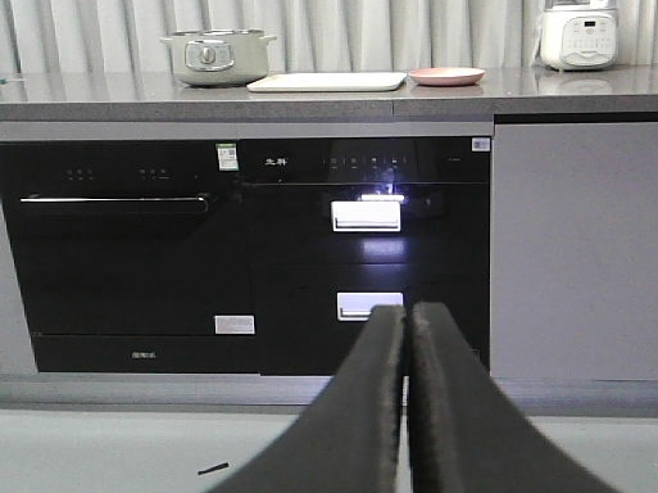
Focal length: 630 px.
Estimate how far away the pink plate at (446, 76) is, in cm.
159.2
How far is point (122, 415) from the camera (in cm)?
171.5
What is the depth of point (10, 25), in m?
2.098
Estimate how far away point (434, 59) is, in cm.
204.2
